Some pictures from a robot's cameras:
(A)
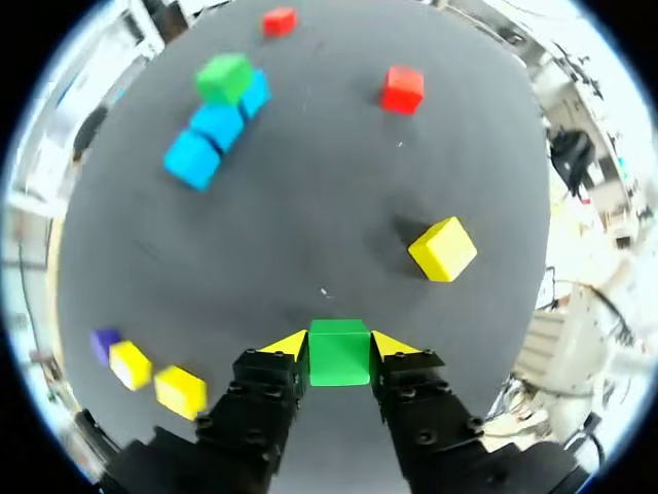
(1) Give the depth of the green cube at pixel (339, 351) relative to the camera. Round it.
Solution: 4 inches.
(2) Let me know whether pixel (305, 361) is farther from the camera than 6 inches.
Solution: No.
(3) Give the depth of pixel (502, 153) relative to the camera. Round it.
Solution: 7 inches.
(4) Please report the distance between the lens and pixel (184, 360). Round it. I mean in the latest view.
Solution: 5 inches.
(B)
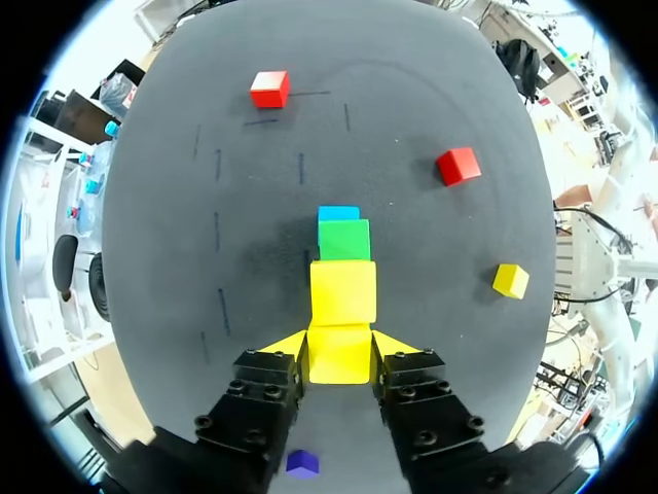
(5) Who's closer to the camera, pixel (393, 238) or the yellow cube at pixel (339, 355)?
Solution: The yellow cube at pixel (339, 355).
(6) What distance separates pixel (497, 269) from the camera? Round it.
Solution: 8 inches.
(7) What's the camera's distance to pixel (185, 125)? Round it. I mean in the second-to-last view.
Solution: 6 inches.
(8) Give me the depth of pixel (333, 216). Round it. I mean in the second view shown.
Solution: 6 inches.
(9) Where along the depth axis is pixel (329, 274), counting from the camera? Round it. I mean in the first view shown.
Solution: 6 inches.
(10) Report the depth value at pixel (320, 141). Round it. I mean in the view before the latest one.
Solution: 6 inches.
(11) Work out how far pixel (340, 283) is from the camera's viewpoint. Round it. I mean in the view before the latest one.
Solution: 6 inches.
